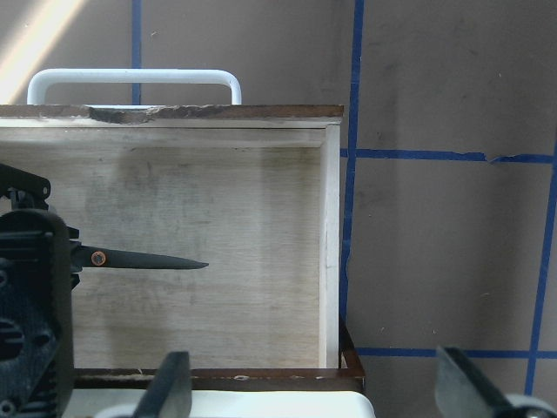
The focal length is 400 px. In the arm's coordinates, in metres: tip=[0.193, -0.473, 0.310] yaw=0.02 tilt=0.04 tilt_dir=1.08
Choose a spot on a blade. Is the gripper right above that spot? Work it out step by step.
Blade: pixel (85, 256)
Where the gripper would land: (291, 263)
Offset right in the image ~ -0.150 m
Offset up in the image ~ 0.019 m
Image right, in the arm's axes = (cos(yaw), sin(yaw)) = (cos(0.02), sin(0.02)) = (1.000, 0.020)
Image up, in the arm's axes = (-sin(yaw), cos(yaw)) = (-0.020, 1.000)
Move = offset right * image right + offset up * image up = -0.150 * (1.000, 0.020) + 0.019 * (-0.020, 1.000) = (-0.150, 0.016) m
New position = tip + move = (0.193, -0.473) + (-0.150, 0.016) = (0.043, -0.457) m
Distance to move = sqrt((-0.150)**2 + 0.016**2) = 0.151 m
Lined up (within 0.02 m)? 0.151 >= 0.02, so no
